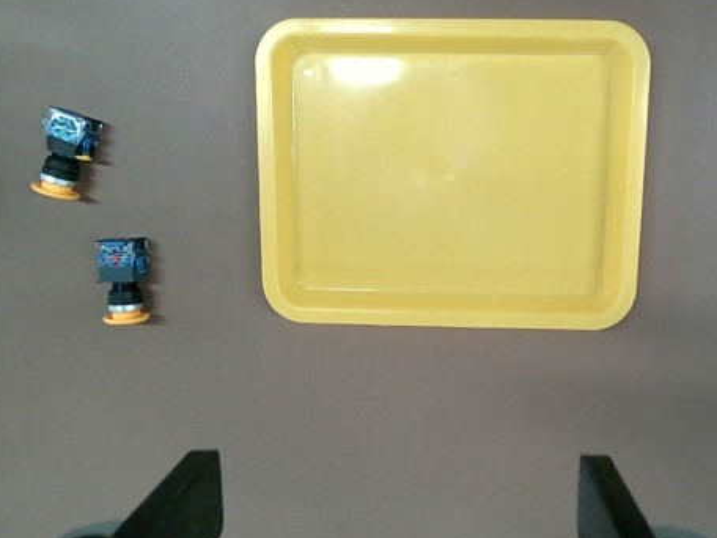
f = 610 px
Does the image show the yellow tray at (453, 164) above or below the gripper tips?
Above.

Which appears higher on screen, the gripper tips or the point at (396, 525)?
The gripper tips.

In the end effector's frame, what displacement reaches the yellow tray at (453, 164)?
Right: 0.8 in, then up: 3.5 in, then forward: 15.7 in.

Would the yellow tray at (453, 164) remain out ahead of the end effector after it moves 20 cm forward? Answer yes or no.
Yes.

